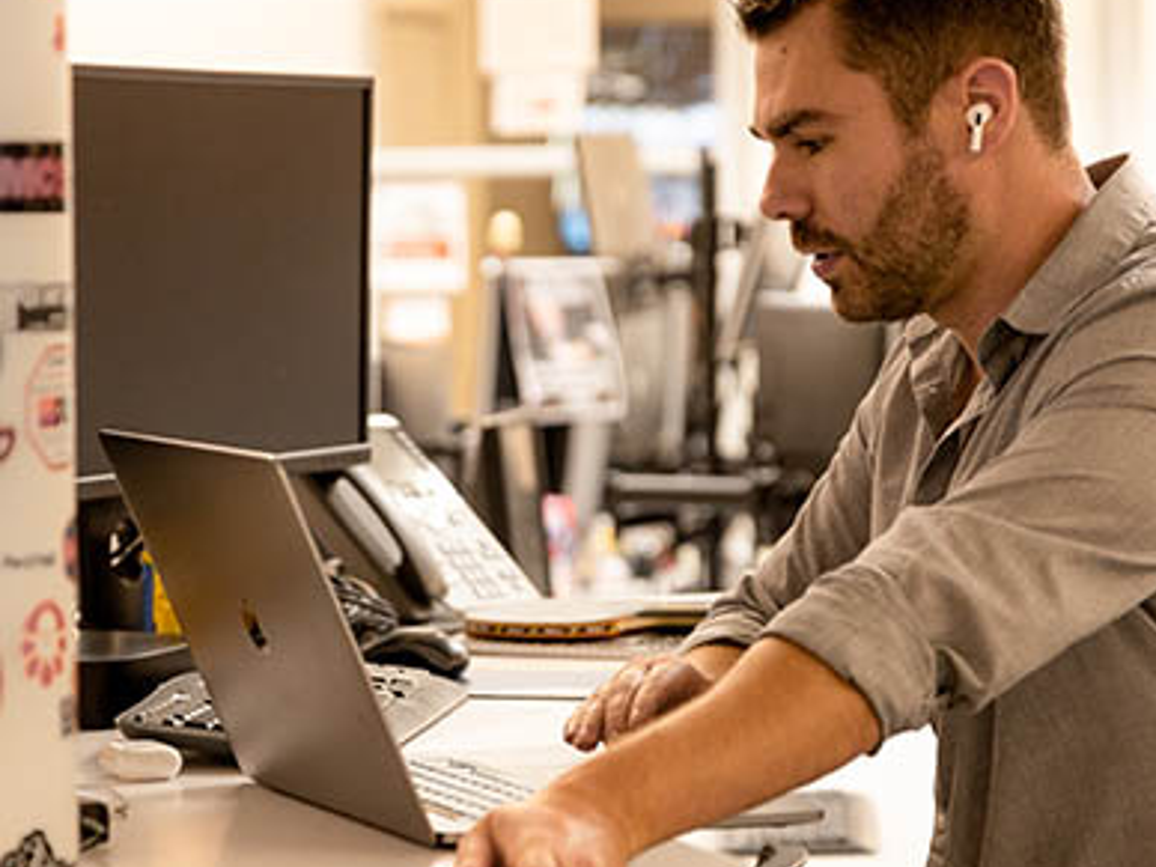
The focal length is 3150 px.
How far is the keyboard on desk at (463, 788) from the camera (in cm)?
209.6
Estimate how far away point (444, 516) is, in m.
3.009
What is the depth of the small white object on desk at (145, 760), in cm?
215.6
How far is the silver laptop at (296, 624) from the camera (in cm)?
199.6
